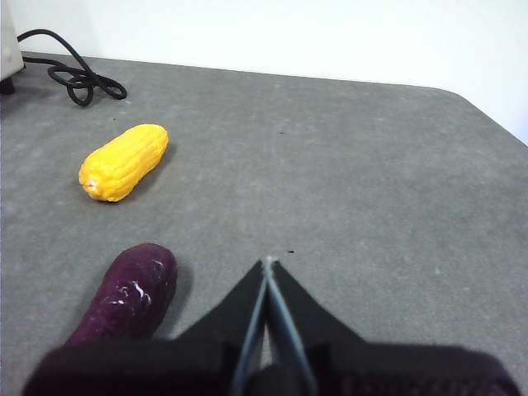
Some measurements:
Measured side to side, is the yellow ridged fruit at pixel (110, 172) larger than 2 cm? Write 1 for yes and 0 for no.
1
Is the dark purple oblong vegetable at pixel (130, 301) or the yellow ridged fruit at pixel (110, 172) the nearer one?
dark purple oblong vegetable
